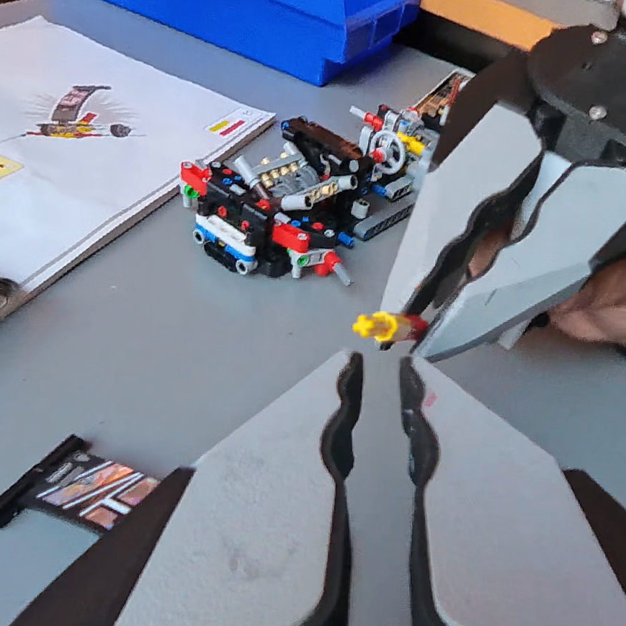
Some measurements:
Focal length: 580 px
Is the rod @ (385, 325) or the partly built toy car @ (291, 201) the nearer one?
rod
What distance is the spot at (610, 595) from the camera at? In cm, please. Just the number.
6.4
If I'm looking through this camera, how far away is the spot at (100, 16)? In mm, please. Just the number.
564
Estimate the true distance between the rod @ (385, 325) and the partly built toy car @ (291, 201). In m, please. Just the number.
0.168
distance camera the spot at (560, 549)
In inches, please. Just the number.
2.8
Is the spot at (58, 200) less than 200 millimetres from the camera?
no
